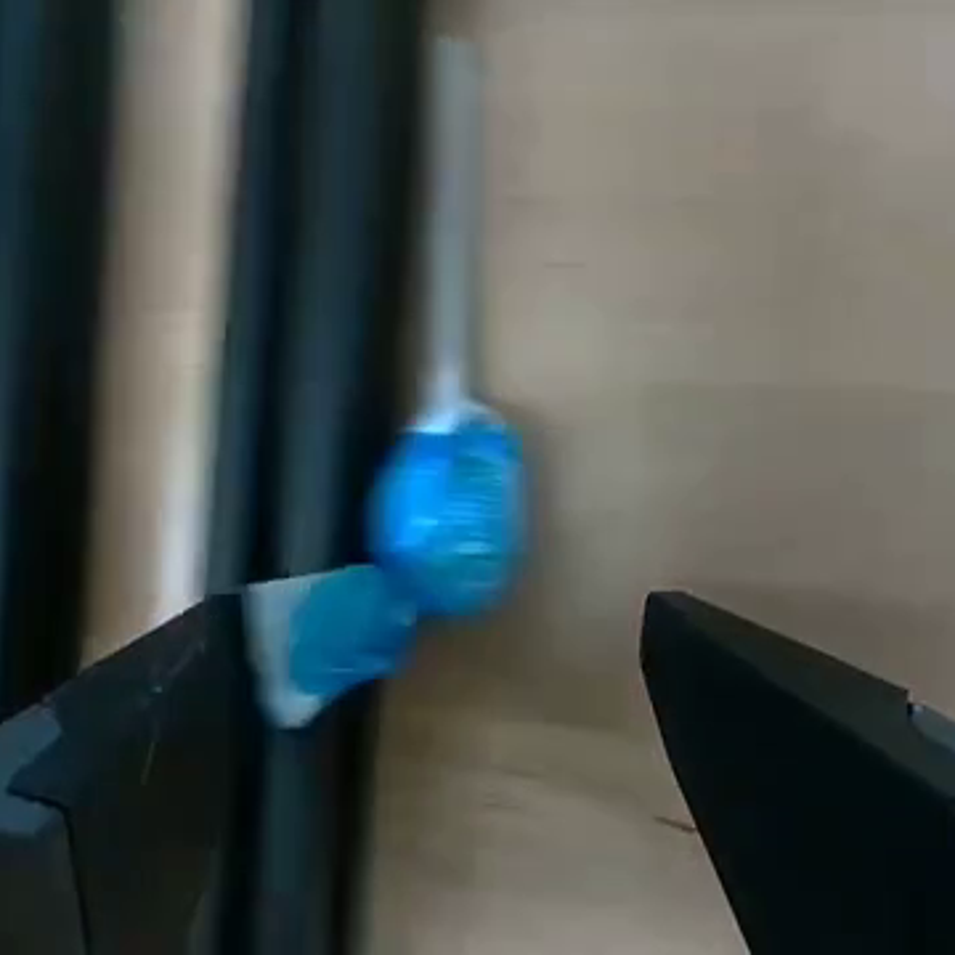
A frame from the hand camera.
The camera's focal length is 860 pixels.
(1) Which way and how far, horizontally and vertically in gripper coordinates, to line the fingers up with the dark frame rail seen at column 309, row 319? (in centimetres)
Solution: 1.9 cm left; 3.7 cm up.
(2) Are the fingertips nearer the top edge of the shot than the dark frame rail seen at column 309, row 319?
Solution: No.
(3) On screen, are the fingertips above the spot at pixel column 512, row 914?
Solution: Yes.
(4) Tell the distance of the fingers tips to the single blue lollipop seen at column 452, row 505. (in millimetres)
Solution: 17 mm.
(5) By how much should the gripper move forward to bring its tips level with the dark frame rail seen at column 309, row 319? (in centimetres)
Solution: 1.6 cm.
